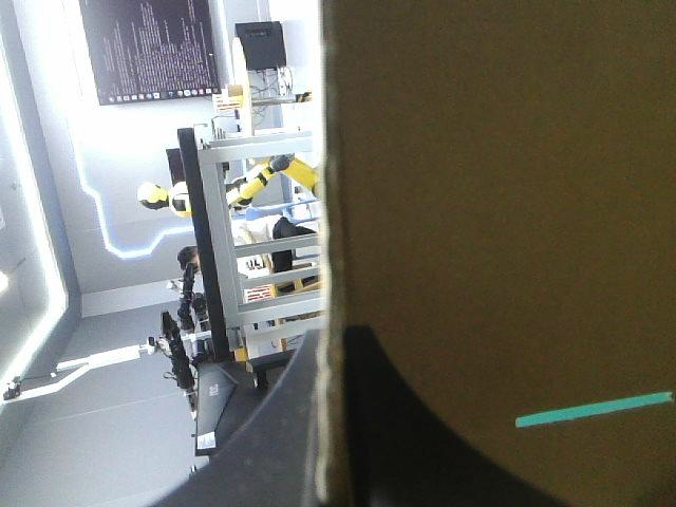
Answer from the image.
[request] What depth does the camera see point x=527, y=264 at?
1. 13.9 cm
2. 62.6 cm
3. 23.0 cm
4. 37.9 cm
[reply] 1. 13.9 cm
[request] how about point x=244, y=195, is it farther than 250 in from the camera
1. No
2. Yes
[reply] 1. No
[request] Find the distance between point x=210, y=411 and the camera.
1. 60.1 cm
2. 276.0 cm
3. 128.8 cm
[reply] 3. 128.8 cm
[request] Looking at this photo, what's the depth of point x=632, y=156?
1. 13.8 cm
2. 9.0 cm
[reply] 1. 13.8 cm
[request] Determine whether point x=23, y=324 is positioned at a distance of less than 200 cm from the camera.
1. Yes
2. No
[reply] 2. No
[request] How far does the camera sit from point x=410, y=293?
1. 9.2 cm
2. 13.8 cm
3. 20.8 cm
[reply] 2. 13.8 cm
